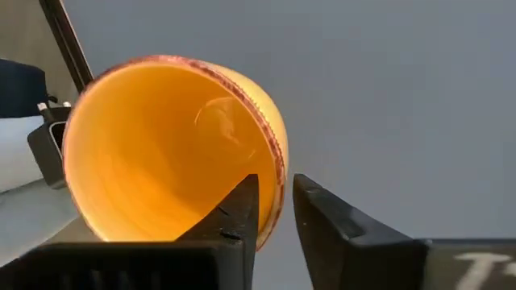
- How far is the mug laterally from where the fingertips are?
- 57 mm to the left
- how far forward along the tool axis is the mug relative to the finger tips
- 47 mm
- Self-check: in my camera frame, up or down to aim at the mug?
- up
